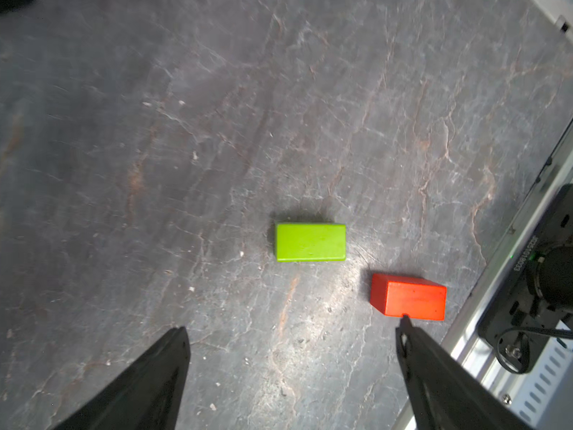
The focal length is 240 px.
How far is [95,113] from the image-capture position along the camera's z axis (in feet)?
0.688

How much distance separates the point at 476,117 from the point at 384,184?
0.130m

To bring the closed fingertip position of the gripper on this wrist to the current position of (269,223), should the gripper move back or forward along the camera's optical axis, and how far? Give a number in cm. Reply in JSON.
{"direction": "forward", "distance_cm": 13.2}

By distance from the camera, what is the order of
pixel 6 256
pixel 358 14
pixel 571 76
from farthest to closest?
pixel 571 76
pixel 358 14
pixel 6 256

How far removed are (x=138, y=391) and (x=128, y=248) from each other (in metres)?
0.172

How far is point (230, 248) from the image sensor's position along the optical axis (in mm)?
223

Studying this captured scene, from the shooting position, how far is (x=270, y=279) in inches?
8.97

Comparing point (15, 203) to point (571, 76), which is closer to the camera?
point (15, 203)

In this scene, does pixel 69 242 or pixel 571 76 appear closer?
pixel 69 242

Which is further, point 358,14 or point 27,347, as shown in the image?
point 358,14

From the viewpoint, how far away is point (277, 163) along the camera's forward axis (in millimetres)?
229

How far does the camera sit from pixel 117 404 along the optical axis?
0.209ft

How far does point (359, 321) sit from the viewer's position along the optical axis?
0.238 metres

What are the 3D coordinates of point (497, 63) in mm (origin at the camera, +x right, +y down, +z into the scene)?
(237, -160, 260)

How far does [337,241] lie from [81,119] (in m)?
0.242

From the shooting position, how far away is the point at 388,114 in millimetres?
243

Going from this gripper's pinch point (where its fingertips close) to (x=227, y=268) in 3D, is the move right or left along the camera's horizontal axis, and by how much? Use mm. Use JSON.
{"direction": "left", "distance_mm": 56}

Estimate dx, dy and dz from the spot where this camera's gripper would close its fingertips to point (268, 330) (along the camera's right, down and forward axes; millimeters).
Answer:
(-18, 53, 130)

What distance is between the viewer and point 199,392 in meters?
0.219

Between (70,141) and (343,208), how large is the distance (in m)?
0.250

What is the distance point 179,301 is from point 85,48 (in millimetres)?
223

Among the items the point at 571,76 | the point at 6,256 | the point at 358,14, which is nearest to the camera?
the point at 6,256

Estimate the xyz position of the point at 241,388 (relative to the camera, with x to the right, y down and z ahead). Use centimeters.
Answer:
(-4.1, 14.8, 22.3)

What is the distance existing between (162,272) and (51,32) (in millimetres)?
215

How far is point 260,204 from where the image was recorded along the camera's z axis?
0.745 ft

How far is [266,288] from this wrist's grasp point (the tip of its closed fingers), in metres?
0.133

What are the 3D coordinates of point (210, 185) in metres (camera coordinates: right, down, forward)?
(-0.069, -0.026, 0.221)
